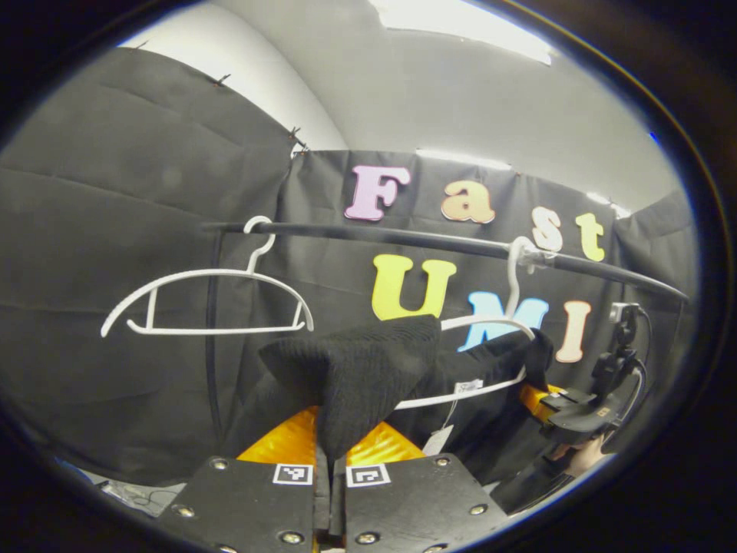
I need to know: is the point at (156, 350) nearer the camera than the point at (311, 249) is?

Yep

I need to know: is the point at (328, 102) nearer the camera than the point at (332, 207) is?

Nope

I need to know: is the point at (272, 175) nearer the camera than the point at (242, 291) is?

Nope

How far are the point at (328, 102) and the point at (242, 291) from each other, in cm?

248.9 cm

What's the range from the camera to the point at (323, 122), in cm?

203.7 cm

